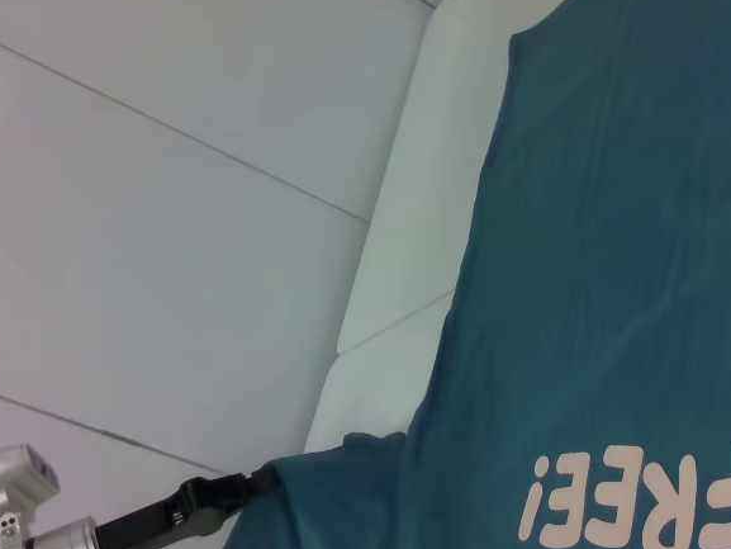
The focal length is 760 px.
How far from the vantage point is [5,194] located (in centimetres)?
87.1

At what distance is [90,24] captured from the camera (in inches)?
37.48

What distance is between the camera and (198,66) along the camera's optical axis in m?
1.00

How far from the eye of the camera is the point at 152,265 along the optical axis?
3.020 feet

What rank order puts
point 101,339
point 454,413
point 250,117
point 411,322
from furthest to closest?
point 250,117
point 101,339
point 411,322
point 454,413

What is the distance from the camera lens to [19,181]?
880 millimetres

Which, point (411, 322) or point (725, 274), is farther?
point (411, 322)

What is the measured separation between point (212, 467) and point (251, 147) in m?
0.41

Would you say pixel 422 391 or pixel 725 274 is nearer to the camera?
pixel 725 274

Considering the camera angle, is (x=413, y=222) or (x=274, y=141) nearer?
(x=413, y=222)

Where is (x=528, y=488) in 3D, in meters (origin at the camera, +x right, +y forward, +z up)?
(0.100, 0.472, -0.131)

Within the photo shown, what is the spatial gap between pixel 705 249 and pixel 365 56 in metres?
0.79

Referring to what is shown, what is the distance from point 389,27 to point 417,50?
5.4 centimetres

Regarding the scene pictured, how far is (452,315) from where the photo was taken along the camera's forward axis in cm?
65.5

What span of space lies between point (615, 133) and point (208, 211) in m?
0.56

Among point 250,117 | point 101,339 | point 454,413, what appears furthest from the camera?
point 250,117

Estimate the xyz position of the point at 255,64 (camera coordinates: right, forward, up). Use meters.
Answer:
(-0.148, 1.037, 0.283)

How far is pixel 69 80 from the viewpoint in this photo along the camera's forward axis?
0.93 metres

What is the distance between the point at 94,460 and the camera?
845 mm

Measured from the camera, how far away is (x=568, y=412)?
1.526ft

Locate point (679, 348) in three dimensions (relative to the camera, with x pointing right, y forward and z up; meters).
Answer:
(0.163, 0.400, -0.038)

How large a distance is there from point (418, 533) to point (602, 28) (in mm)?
427

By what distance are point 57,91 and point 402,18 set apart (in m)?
0.51
